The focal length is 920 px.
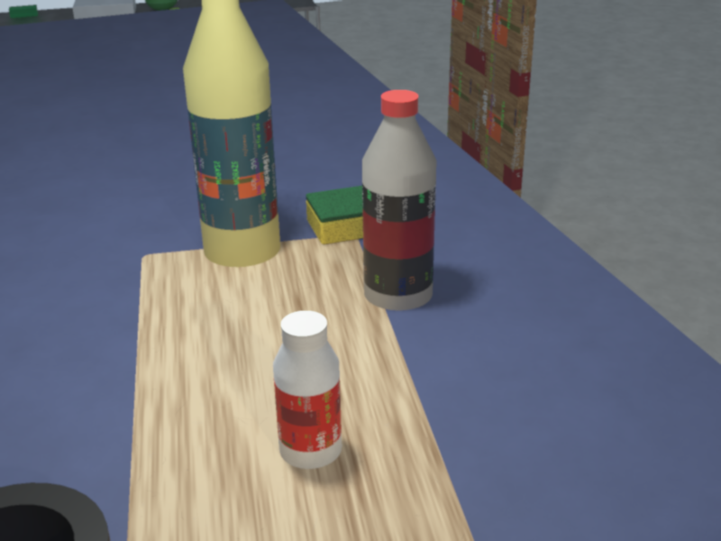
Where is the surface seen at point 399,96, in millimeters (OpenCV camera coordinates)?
(32, -141, 741)

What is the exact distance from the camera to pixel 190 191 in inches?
40.63

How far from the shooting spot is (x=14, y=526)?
0.549m

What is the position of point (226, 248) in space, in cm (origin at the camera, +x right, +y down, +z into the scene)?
(-12.7, -2.1, 87.1)

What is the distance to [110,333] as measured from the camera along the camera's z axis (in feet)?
2.575

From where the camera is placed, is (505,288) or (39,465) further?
(505,288)

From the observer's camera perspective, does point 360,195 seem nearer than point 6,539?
No

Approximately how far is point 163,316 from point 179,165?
0.339 m

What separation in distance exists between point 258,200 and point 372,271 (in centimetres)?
13.6

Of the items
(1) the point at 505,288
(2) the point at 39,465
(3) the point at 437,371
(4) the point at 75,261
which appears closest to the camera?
(2) the point at 39,465

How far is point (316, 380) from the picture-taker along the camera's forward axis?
1.963 feet

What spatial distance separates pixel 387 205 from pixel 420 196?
28 mm

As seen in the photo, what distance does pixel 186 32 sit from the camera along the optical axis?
5.276 ft

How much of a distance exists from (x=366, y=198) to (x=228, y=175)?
0.460ft

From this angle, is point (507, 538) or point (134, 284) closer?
point (507, 538)

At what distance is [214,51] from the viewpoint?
78.5 centimetres

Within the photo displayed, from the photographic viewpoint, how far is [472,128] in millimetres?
2504

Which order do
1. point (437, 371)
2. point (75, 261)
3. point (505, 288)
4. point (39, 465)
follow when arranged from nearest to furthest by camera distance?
point (39, 465), point (437, 371), point (505, 288), point (75, 261)

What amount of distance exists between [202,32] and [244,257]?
213mm

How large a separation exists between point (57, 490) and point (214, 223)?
1.182 feet

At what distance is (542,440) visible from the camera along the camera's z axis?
2.156 ft

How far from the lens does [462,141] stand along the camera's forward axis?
2580mm

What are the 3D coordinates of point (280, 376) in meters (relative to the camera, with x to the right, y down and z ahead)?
(-0.053, 0.070, 0.603)
